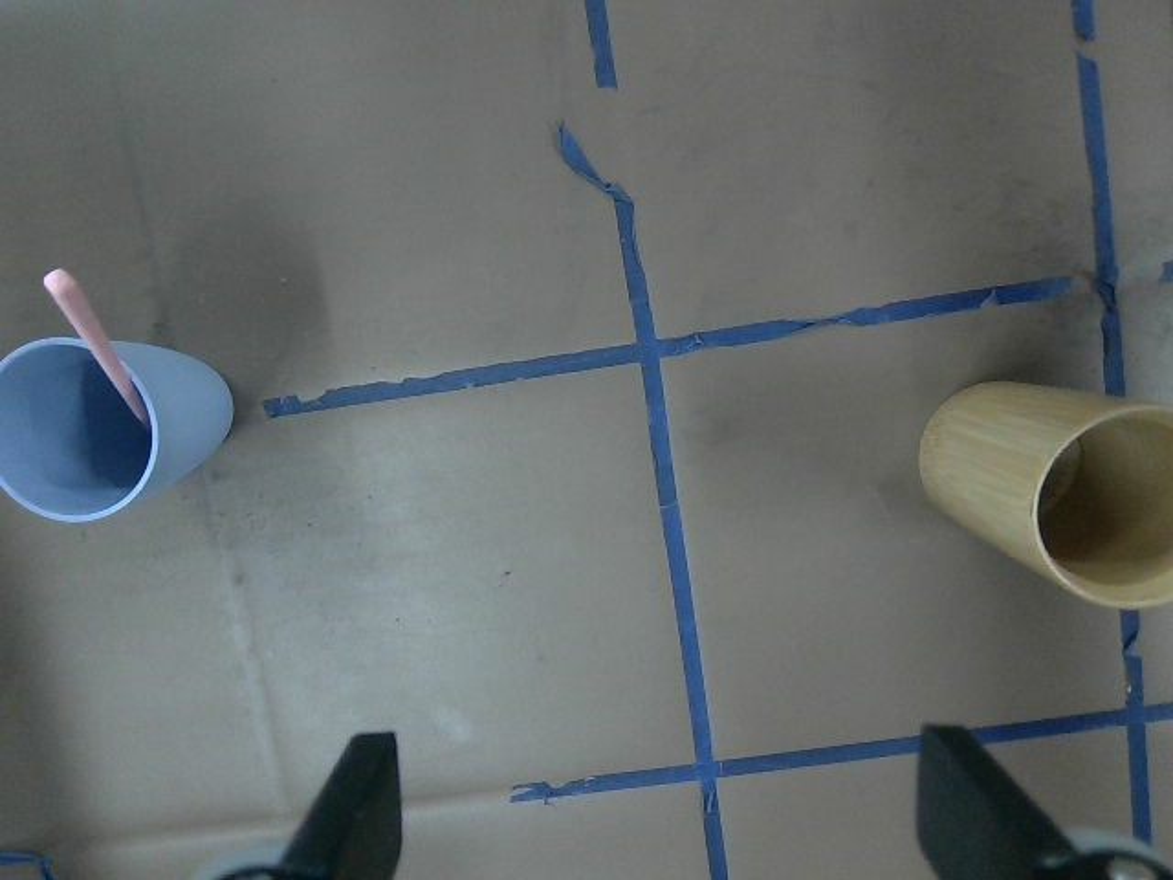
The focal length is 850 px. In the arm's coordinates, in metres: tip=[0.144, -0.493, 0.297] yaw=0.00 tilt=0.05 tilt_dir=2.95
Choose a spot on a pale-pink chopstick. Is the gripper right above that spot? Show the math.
Pale-pink chopstick: pixel (63, 288)
Going straight down, the gripper lands at: (641, 500)
Offset right in the image: about -0.206 m
Offset up in the image: about 0.104 m
Image right, in the arm's axes = (cos(yaw), sin(yaw)) = (cos(0.00), sin(0.00)) = (1.000, 0.000)
Image up, in the arm's axes = (-sin(yaw), cos(yaw)) = (0.000, 1.000)
Move = offset right * image right + offset up * image up = -0.206 * (1.000, 0.000) + 0.104 * (0.000, 1.000) = (-0.206, 0.104) m
Goal = tip + move = (0.144, -0.493) + (-0.206, 0.104) = (-0.062, -0.389) m
Length of the move = sqrt((-0.206)^2 + 0.104^2) = 0.231 m
Lined up (within 0.02 m)? 0.231 >= 0.02, so no
